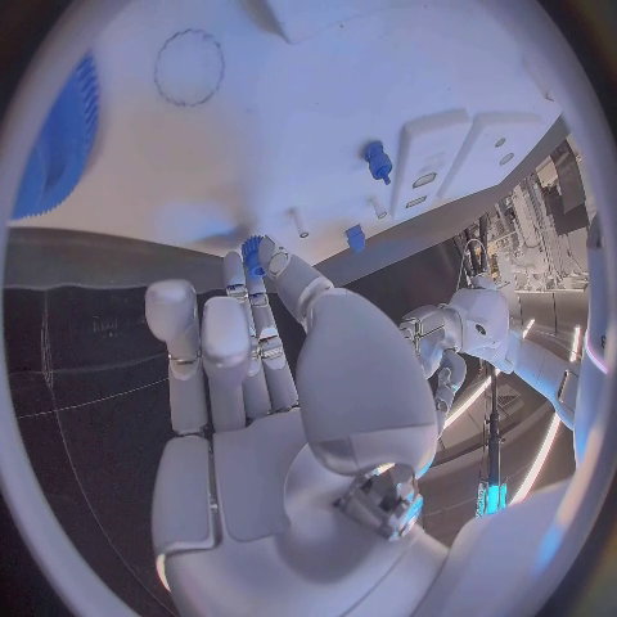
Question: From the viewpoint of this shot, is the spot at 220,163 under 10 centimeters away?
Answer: yes

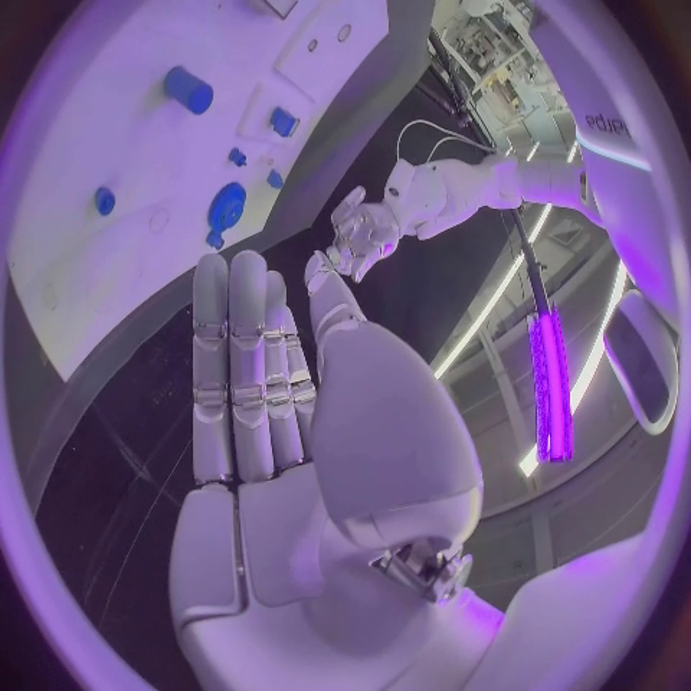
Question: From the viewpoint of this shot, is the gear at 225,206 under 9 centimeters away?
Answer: no

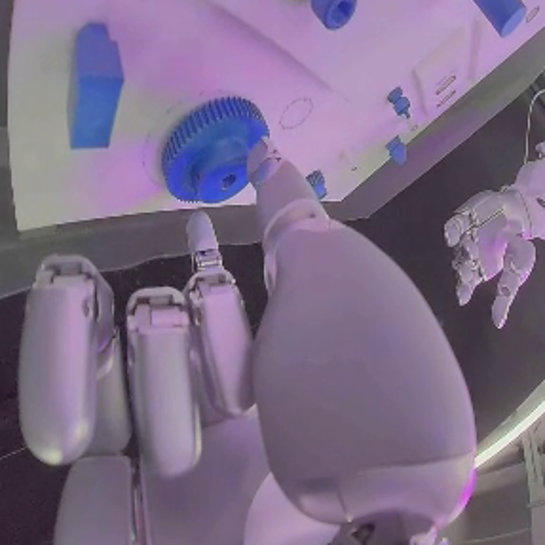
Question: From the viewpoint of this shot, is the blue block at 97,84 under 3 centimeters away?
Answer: no

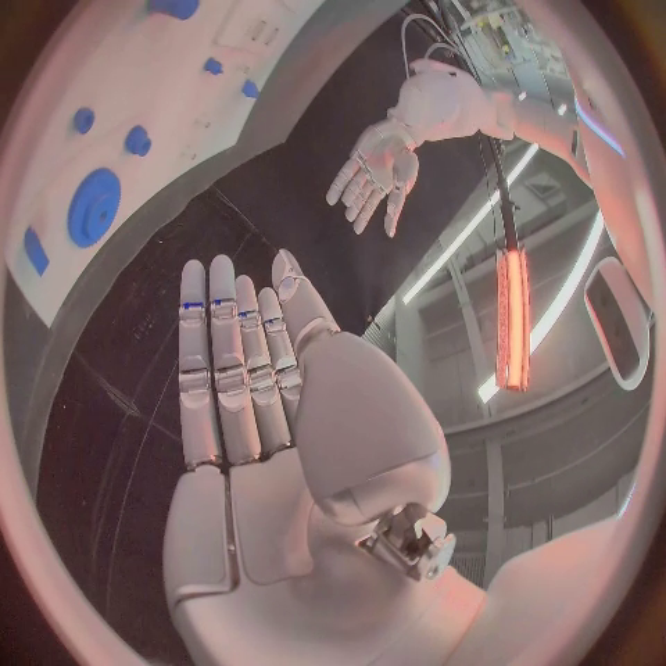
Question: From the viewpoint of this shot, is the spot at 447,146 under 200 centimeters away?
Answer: yes

